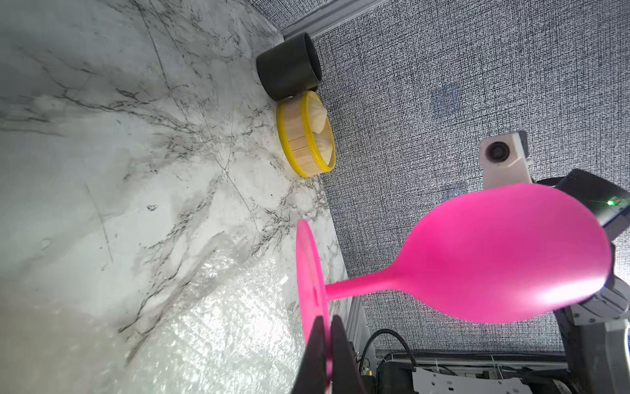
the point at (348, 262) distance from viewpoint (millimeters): 721
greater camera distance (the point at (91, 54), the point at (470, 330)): point at (470, 330)
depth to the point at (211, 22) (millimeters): 303
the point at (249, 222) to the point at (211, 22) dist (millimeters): 254
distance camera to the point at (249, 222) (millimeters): 296
